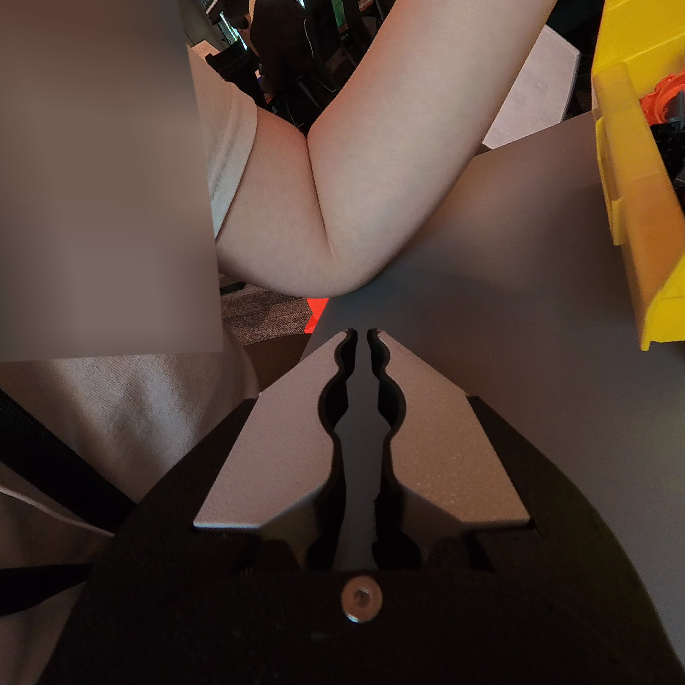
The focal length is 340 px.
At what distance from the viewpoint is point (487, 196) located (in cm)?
27.7

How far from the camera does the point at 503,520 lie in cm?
6.1

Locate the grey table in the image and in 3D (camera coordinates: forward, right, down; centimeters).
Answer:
(534, 306), at (18.3, 10.6, -1.9)

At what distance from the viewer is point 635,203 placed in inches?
4.98

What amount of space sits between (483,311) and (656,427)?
0.336 ft

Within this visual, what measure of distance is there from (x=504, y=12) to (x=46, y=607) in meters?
0.338

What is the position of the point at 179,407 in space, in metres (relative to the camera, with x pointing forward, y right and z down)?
(0.194, -0.089, 0.037)

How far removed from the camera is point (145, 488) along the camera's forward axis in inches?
7.08

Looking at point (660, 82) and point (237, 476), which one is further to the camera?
point (660, 82)

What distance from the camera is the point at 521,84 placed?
3.441 feet

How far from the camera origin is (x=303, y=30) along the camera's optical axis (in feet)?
8.386

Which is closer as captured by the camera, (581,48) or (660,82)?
(660,82)

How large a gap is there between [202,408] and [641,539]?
21.1 centimetres

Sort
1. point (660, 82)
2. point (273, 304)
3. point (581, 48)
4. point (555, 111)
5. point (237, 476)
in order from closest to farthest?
point (237, 476), point (660, 82), point (555, 111), point (581, 48), point (273, 304)

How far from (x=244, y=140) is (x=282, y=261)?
72 mm

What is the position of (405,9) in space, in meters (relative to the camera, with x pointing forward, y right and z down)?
(0.182, 0.033, -0.168)

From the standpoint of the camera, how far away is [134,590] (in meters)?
0.055

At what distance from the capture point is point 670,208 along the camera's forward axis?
0.382 ft
